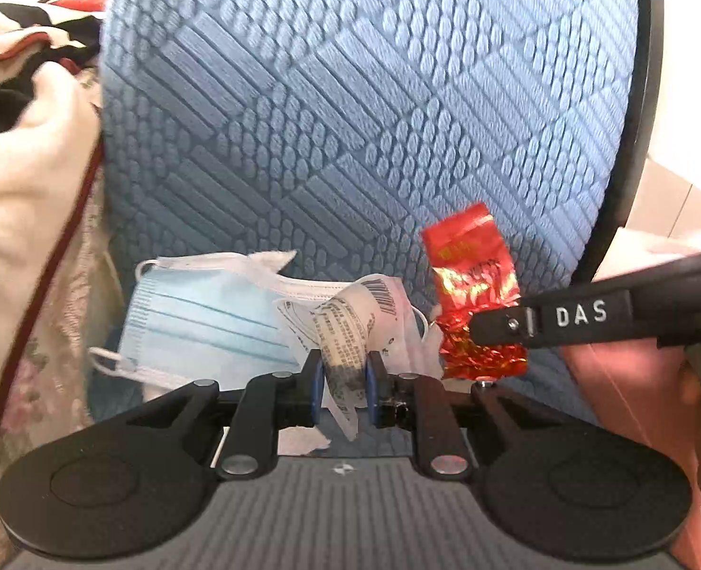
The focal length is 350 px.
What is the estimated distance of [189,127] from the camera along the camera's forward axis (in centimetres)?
17.6

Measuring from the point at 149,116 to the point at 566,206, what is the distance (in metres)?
0.28

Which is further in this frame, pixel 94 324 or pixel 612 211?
pixel 612 211

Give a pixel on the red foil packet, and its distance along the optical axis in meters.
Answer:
(474,282), 0.200 meters

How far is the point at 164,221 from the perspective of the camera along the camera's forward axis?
0.20 metres

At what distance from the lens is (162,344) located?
172 mm

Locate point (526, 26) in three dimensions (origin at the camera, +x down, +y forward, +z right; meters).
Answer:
(-0.155, 0.152, 0.108)

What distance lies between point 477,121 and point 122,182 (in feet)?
0.72

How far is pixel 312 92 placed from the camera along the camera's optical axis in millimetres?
176

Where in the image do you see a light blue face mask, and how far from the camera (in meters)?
(194, 320), 0.184 meters

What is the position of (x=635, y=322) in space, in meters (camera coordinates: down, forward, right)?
(0.011, 0.074, 0.078)

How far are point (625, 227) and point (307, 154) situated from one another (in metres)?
0.26

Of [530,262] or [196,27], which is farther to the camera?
[530,262]

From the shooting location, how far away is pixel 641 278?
71 millimetres

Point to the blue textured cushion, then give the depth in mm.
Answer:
(346,121), 189 mm

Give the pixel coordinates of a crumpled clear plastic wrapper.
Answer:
(360, 320)

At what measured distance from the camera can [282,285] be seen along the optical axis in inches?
9.31

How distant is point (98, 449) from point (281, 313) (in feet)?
0.37

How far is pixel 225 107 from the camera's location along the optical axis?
6.88 inches

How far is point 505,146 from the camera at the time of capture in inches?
7.82
